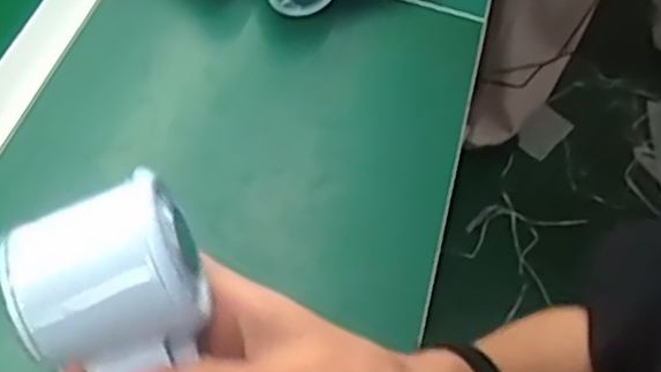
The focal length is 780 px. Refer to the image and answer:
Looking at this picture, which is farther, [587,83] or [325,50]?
[587,83]

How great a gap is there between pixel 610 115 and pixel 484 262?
0.493m

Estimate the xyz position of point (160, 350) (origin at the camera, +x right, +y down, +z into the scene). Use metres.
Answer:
(-0.059, 0.056, 0.267)

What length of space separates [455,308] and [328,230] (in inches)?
34.87

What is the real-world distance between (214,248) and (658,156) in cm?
136.4

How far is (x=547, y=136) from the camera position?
1643 mm

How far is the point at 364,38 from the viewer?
2.084 ft

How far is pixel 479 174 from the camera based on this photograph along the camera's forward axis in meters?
1.559

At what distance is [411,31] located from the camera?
0.655 metres

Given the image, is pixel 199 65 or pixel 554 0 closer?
pixel 199 65

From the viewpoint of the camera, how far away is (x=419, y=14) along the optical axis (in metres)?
0.665

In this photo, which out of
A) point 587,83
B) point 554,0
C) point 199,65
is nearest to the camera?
point 199,65

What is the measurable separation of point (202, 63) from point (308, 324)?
34.0cm

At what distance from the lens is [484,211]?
150.7cm

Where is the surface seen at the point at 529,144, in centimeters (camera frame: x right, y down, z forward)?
(39.2, -8.5, 161.5)

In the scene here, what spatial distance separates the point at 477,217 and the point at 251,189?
101.9cm

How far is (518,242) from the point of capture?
4.888ft

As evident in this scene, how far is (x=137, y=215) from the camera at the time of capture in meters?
0.256

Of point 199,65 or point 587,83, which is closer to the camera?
point 199,65

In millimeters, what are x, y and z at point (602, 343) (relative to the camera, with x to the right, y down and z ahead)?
(135, 78, 412)

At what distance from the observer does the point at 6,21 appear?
77.8 centimetres

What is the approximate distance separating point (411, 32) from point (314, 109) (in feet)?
0.412

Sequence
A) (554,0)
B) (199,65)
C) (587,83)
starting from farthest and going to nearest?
1. (587,83)
2. (554,0)
3. (199,65)
